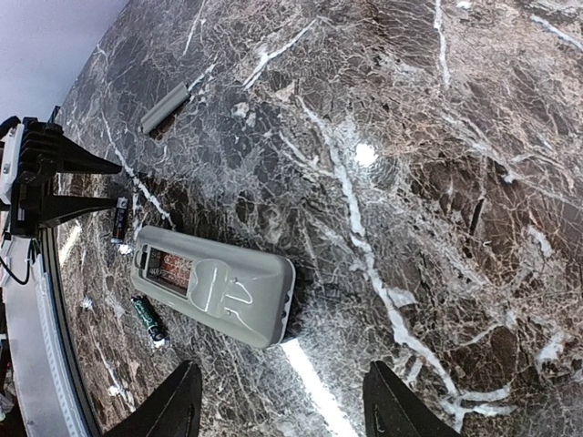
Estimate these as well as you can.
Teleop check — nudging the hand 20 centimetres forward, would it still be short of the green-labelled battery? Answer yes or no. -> No.
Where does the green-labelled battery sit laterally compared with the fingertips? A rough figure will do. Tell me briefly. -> From here, 11 centimetres left.
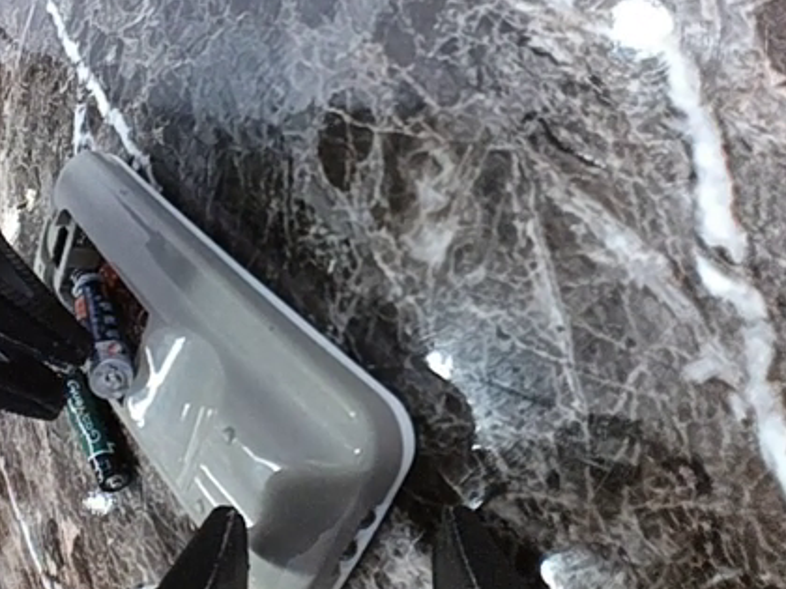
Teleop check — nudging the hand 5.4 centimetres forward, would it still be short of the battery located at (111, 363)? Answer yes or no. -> No.
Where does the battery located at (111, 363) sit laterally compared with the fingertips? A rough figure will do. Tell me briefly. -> From here, 5 centimetres left.
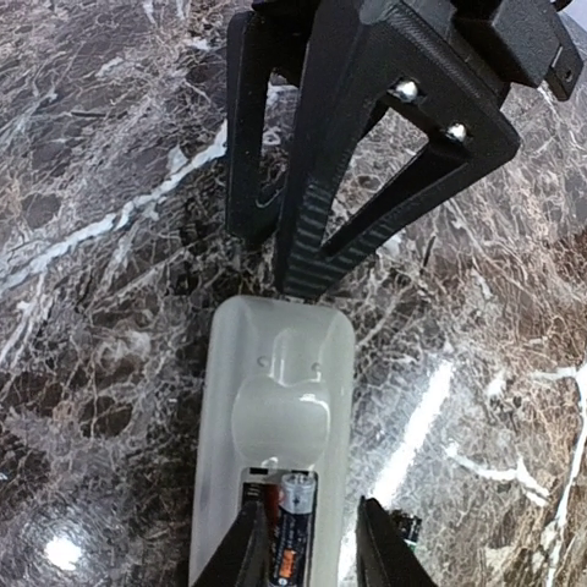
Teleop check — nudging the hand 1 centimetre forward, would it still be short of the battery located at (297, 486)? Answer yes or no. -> Yes.
